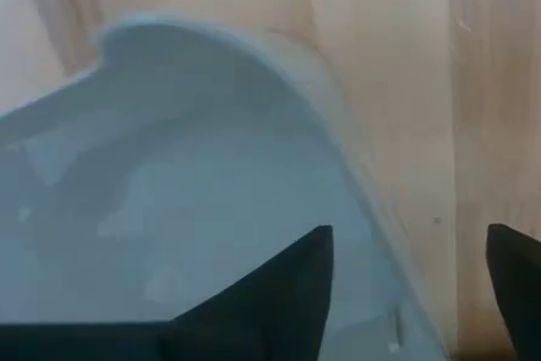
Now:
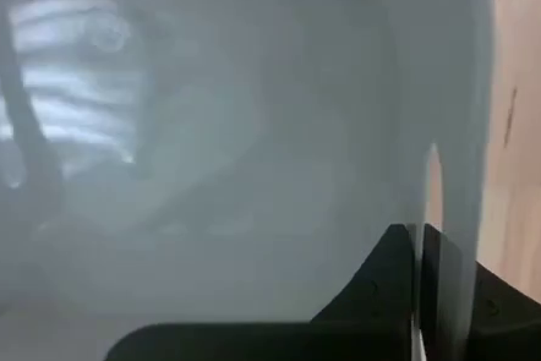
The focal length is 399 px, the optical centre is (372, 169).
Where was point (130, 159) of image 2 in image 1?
out of view
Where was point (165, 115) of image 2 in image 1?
out of view
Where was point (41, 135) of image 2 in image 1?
out of view
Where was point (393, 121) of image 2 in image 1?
out of view
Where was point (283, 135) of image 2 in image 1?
out of view
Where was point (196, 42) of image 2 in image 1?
out of view
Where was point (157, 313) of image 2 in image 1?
out of view
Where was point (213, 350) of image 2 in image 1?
on the gripper
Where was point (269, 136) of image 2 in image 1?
out of view
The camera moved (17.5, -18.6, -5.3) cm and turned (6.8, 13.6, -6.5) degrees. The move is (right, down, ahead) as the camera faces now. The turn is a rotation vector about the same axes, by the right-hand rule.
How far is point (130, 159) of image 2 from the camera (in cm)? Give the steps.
Match in image 1: out of view, so can't triangulate
Depth ≈ 16.3 cm
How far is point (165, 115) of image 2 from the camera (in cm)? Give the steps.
Match in image 1: out of view, so can't triangulate
Depth ≈ 16.0 cm
